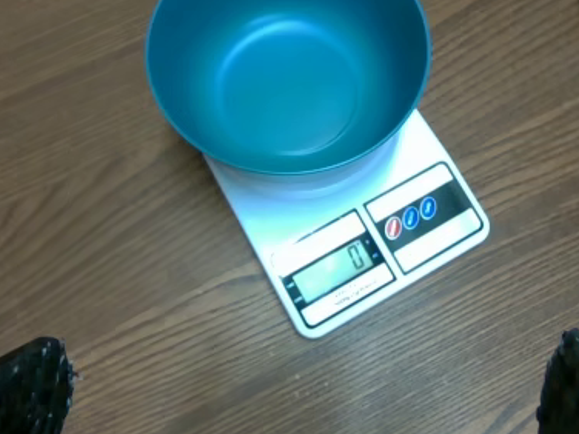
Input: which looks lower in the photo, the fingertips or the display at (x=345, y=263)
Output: In the photo, the fingertips appear lower than the display at (x=345, y=263).
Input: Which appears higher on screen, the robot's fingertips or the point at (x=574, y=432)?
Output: In the image, the robot's fingertips appear higher than the point at (x=574, y=432).
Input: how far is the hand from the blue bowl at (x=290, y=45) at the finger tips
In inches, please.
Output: roughly 12in
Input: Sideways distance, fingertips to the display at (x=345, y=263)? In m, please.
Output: Around 0.02m right.
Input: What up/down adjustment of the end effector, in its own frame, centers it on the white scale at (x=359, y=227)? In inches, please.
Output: You'd move 4in down.
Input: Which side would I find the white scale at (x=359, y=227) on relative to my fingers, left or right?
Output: Right.
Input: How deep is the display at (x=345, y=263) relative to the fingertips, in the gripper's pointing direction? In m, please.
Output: 0.21m in the pointing direction.
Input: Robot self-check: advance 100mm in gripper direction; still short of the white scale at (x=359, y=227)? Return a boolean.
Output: true
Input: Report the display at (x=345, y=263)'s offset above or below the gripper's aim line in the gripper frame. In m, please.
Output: Move 0.12m down.
